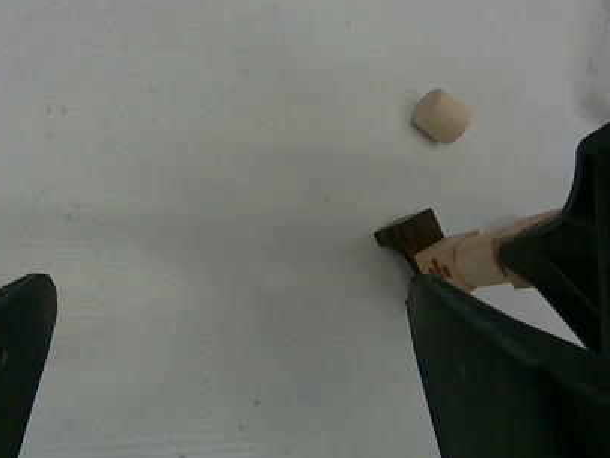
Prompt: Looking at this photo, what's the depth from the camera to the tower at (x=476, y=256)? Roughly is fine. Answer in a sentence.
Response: The tower at (x=476, y=256) lies at roughly 13 inches from the camera.

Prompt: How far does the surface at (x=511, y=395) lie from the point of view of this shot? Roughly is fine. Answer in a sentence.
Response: The photo places the surface at (x=511, y=395) at a depth of 4 inches.

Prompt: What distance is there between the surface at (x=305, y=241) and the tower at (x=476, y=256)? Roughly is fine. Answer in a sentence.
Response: The actual distance between the surface at (x=305, y=241) and the tower at (x=476, y=256) is close to 4 inches.

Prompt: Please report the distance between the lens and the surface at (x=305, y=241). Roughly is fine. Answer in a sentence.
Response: Along the camera's viewing axis, the surface at (x=305, y=241) is 14 inches out.

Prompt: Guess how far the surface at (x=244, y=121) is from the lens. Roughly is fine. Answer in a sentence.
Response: The surface at (x=244, y=121) lies at roughly 14 inches from the camera.

